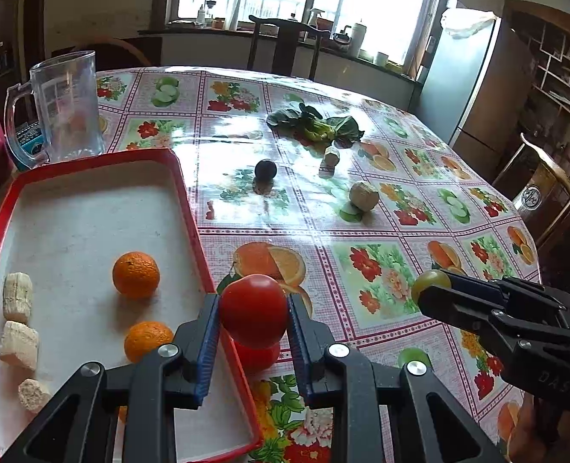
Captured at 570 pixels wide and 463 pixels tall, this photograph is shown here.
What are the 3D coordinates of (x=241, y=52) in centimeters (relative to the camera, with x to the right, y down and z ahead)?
(-22.4, -105.3, 127.6)

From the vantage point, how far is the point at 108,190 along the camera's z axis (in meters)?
0.239

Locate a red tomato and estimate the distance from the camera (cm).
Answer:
(254, 309), 10.4 cm

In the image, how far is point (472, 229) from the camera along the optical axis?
372mm

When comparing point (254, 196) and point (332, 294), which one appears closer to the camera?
point (332, 294)

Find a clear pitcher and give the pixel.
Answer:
(65, 106)

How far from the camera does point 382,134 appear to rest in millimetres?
505

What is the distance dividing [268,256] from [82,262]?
17.0 centimetres

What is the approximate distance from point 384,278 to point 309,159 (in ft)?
0.684

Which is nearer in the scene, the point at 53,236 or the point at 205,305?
the point at 205,305

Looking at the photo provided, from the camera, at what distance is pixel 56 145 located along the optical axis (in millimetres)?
205

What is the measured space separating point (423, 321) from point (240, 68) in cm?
158.9

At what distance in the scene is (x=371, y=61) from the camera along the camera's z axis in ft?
4.857

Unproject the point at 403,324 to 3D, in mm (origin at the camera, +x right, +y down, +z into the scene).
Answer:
(115, 87, 222)

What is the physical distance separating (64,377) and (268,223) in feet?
0.764

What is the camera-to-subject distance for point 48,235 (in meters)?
0.178

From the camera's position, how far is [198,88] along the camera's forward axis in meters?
0.410

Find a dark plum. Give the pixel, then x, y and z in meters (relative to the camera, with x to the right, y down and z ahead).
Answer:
(265, 170), at (-0.022, -0.072, 0.307)

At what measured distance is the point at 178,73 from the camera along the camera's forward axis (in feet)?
1.339

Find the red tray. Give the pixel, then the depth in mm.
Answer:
(183, 212), 233 mm

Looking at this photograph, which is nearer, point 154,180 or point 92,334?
point 92,334
